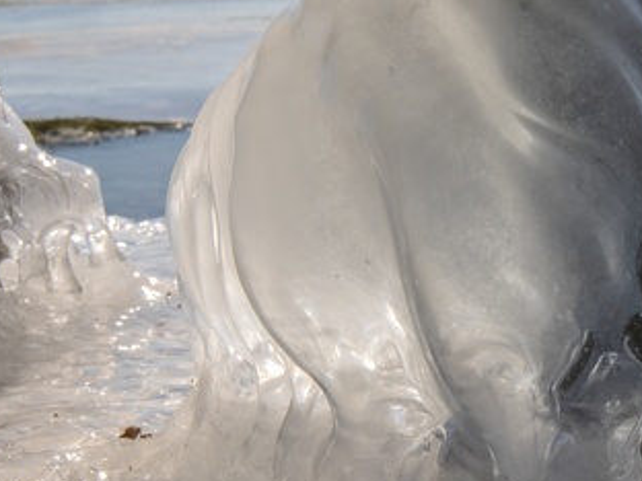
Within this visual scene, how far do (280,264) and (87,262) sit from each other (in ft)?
9.56

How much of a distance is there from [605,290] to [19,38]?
23783 mm

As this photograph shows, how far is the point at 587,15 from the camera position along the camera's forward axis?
2985 mm

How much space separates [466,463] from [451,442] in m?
0.05

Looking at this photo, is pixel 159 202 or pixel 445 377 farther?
pixel 159 202

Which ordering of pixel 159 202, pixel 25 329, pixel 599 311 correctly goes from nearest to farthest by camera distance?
pixel 599 311 < pixel 25 329 < pixel 159 202

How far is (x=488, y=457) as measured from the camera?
305cm

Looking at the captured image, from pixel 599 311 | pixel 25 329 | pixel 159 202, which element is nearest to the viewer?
pixel 599 311

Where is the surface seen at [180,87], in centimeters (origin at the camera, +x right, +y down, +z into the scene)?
(-155, -170, 1584)

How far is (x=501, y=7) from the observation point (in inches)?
119

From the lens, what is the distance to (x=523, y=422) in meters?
3.01

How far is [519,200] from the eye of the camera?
2.99 m

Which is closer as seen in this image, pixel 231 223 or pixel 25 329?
pixel 231 223

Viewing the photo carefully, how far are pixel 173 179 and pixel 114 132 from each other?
27.5ft

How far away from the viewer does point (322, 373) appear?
10.7 ft

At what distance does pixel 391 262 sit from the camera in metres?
3.15

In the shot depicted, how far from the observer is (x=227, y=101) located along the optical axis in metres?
3.53

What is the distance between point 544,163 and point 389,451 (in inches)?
29.4

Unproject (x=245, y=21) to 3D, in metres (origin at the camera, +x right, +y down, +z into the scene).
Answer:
(-1.45, -4.26, 27.53)

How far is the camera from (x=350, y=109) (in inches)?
123

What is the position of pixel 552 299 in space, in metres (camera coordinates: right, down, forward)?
(0.49, 0.13, 2.99)

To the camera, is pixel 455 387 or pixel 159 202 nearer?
pixel 455 387

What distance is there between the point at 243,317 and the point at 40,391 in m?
1.38
